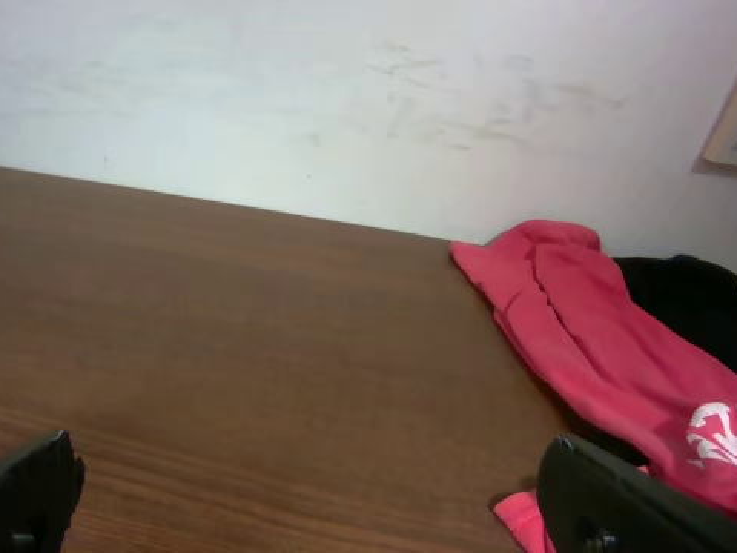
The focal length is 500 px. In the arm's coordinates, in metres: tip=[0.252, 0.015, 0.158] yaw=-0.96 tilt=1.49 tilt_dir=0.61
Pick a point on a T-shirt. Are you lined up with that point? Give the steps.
T-shirt: at (590, 338)
Where the gripper would land if it went straight down: below the picture
Gap right in the picture ≈ 0.262 m
Gap up in the picture ≈ 0.291 m
Picture right, in the arm's axes = (cos(yaw), sin(yaw)) = (cos(-0.96), sin(-0.96)) = (0.574, -0.819)
Picture up, in the arm's axes = (-sin(yaw), cos(yaw)) = (0.819, 0.574)
Move = gap right × picture right + gap up × picture up = 0.262 × (0.574, -0.819) + 0.291 × (0.819, 0.574) = (0.389, -0.048) m
Target = tip + move = (0.252, 0.015) + (0.389, -0.048) = (0.641, -0.033) m
Distance to move = √(0.389² + (-0.048)²) = 0.392 m
Lined up (within 0.02 m)? 0.392 ≥ 0.02, so no
